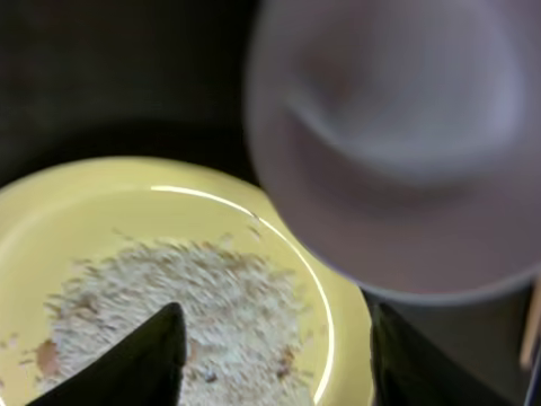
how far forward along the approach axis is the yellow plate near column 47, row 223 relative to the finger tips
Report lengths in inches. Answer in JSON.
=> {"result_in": 2.1}
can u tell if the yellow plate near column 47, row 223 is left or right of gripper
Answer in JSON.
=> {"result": "left"}
